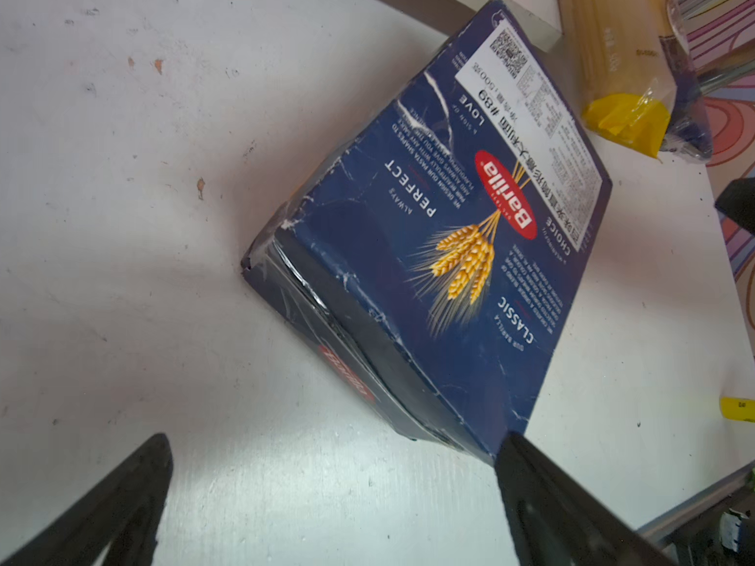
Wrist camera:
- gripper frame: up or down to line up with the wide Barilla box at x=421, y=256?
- Shift up.
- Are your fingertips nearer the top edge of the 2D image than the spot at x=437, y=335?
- No.
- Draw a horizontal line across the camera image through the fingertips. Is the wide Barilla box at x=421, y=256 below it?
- No.
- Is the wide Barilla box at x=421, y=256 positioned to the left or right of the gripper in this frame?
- Confirmed: right.
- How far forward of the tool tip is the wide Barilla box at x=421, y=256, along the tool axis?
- Estimated 59 mm.
